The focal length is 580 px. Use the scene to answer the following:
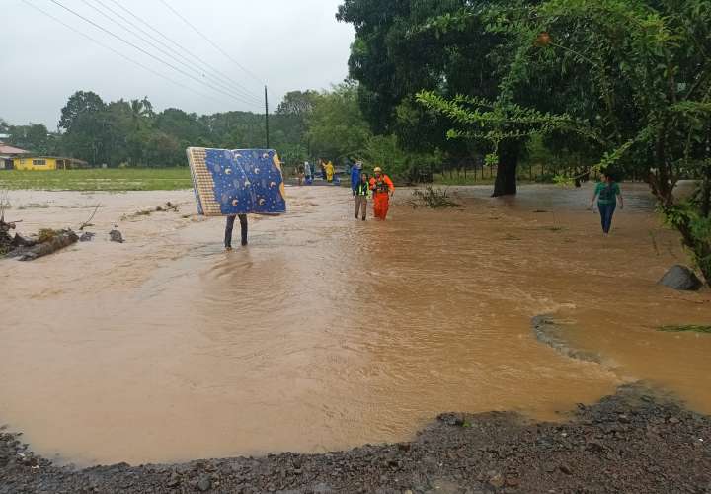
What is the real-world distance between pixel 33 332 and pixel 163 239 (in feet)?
21.8

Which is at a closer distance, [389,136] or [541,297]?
[541,297]

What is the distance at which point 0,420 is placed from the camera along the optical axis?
3.76 metres

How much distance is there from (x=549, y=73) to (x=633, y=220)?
473 centimetres

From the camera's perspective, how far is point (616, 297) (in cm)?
680

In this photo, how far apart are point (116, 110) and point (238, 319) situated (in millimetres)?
80300

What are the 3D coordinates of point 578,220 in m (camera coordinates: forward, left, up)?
(15.05, -5.78, 0.68)

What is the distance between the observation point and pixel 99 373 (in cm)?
451

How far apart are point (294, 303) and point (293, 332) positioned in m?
1.17

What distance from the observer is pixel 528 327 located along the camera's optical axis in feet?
18.6

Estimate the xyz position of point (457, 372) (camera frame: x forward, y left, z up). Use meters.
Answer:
(4.49, -0.79, -0.97)

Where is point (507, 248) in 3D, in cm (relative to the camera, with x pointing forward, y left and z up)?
(1086, -284, -3)

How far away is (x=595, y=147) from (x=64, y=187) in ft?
99.5

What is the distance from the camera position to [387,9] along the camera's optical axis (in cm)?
2000

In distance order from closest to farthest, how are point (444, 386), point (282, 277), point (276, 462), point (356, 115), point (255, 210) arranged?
point (276, 462) → point (444, 386) → point (282, 277) → point (255, 210) → point (356, 115)

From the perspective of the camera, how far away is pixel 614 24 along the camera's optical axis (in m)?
5.32

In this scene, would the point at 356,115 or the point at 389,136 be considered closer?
the point at 389,136

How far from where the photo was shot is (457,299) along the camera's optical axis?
6.88 m

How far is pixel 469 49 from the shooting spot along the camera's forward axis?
682 inches

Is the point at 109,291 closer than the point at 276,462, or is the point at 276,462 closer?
the point at 276,462

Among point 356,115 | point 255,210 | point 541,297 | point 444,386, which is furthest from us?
point 356,115

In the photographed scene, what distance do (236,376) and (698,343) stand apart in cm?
396

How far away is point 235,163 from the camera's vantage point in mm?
10117
